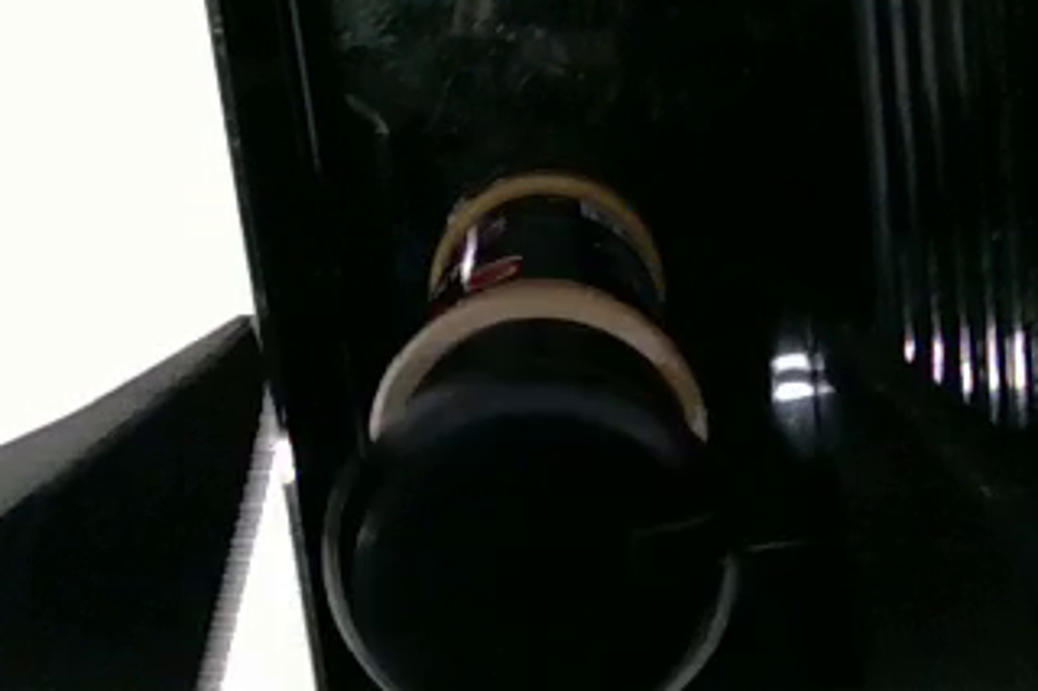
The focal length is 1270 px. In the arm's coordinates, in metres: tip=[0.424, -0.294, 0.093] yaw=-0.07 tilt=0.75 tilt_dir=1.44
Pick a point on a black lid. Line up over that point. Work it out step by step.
Black lid: at (533, 546)
Where the gripper would land: (544, 343)
Gap right in the picture: about -0.001 m
Gap up in the picture: about -0.008 m
Picture right, in the arm's axes = (cos(yaw), sin(yaw)) = (cos(-0.07), sin(-0.07)) = (0.998, -0.070)
Picture up, in the arm's axes = (-sin(yaw), cos(yaw)) = (0.070, 0.998)
Move = gap right * picture right + gap up * picture up = -0.001 * (0.998, -0.070) + (-0.008) * (0.070, 0.998) = (-0.002, -0.008) m
Goal = tip + move = (0.424, -0.294) + (-0.002, -0.008) = (0.422, -0.302) m
Distance to move = sqrt((-0.002)^2 + (-0.008)^2) = 0.008 m
Already lined up (within 0.02 m)? 0.008 < 0.02, so yes
